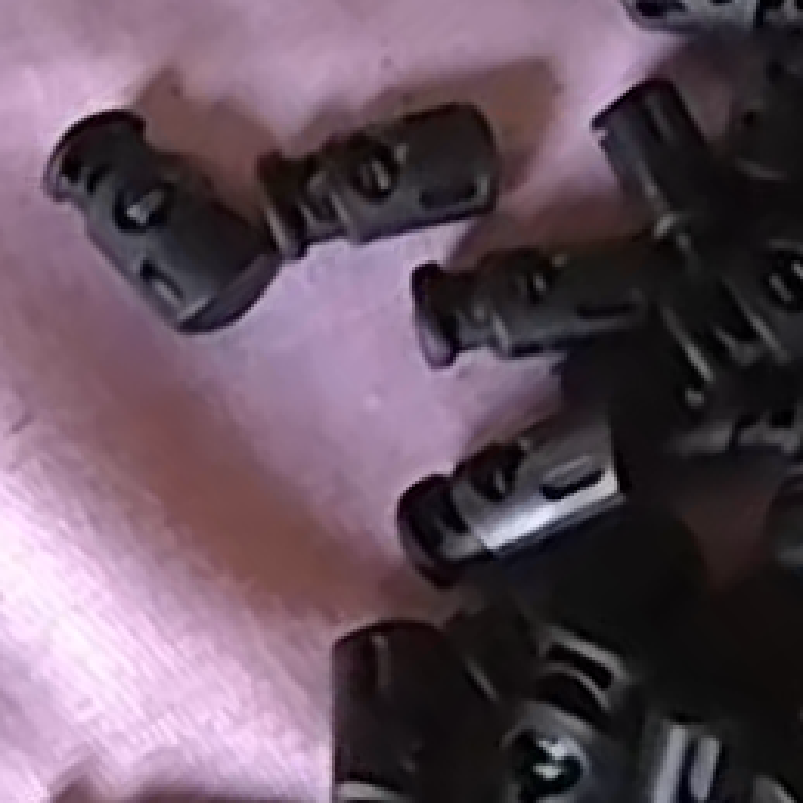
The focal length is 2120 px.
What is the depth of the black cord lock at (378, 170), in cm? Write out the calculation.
Edge pixels: (263, 208), (500, 153)
Physical size ≈ 2.8 cm
Size in the image = √((500 - 263)² + (208 - 153)²) = 243 px
Distance = focal length × physical size / size in the image = 2120 × 2.8 / 243 = 24.4 cm
